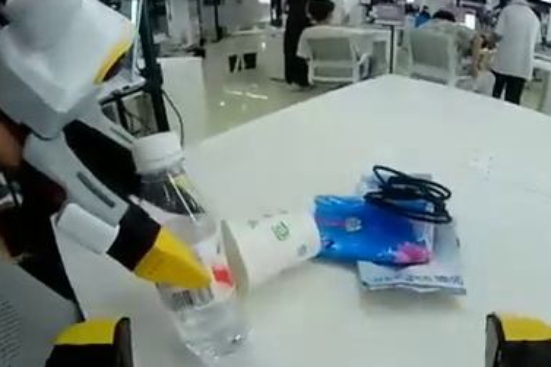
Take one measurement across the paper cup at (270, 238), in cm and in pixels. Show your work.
Real size ≈ 5.6 cm
Edges: (262, 215), (281, 270)
Apparent size = sqrt((281 - 262)^2 + (270 - 215)^2) = 58 px
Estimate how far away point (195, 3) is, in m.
5.119
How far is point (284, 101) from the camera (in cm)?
341.1
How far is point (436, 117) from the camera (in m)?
0.704
